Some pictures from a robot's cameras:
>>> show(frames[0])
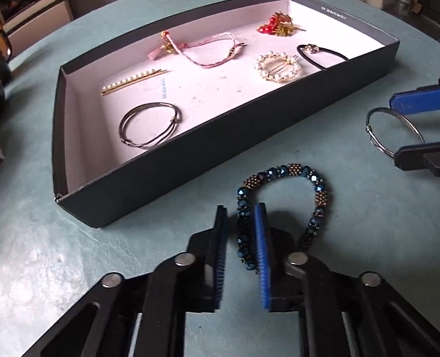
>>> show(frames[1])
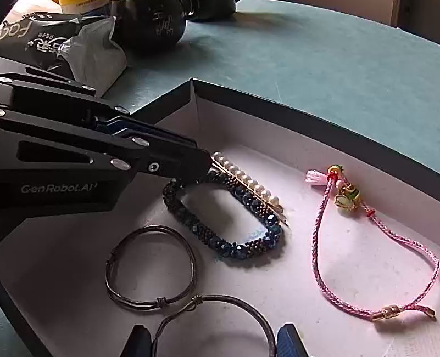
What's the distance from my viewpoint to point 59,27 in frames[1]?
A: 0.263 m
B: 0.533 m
A
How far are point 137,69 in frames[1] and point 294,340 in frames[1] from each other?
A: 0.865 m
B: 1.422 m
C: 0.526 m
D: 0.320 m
D
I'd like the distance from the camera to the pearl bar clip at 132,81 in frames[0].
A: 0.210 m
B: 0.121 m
A
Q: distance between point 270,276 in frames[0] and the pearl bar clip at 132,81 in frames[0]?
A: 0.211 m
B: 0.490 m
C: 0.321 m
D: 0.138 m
A
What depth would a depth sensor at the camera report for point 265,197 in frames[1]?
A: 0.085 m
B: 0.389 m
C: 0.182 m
C
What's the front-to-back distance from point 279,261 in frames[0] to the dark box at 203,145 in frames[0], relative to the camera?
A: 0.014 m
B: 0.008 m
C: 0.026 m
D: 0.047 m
D
